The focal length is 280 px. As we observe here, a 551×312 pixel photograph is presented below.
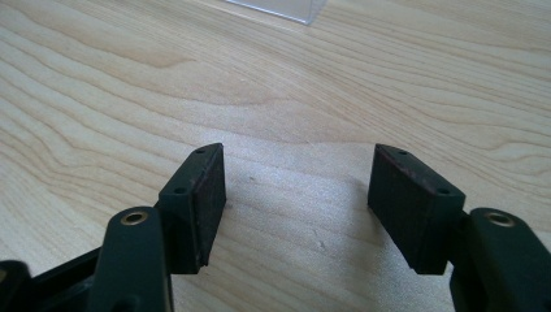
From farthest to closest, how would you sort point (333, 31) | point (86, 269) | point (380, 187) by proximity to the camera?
point (333, 31), point (380, 187), point (86, 269)

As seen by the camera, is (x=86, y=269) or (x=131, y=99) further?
(x=131, y=99)

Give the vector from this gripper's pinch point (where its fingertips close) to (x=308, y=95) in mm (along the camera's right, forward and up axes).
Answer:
(7, 23, 35)

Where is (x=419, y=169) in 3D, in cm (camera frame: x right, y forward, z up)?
(3.9, 7.6, -0.4)

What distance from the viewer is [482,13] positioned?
0.548ft

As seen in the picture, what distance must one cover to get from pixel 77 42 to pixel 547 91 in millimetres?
243

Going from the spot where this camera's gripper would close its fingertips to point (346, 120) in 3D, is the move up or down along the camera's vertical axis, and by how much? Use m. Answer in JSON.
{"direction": "up", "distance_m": 0.023}

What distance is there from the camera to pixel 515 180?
0.377 feet

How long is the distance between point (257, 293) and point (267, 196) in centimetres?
3.4

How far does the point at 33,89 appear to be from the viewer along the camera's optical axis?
0.446 ft

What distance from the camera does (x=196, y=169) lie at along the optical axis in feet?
0.253

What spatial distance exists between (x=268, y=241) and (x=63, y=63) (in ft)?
0.457

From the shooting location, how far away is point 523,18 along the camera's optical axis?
0.165m

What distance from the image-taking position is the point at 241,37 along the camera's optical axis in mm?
155

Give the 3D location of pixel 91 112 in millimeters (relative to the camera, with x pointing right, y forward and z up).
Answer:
(-85, 130, 20)

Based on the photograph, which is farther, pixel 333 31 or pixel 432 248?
pixel 333 31

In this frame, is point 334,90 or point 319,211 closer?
point 319,211

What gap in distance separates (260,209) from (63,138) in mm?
93

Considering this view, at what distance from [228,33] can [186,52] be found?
0.026 m

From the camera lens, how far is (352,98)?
0.443 ft

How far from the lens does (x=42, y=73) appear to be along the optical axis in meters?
0.141

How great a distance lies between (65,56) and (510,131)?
0.724 ft

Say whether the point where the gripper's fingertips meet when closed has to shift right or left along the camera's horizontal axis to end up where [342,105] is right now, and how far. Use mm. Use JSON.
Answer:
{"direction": "right", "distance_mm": 23}

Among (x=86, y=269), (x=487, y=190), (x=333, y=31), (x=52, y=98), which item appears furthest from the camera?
(x=333, y=31)

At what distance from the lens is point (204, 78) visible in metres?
0.140

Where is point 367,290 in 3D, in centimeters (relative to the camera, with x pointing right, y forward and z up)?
(3.1, 9.4, -4.5)

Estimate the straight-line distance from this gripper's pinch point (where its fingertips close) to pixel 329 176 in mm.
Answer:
14
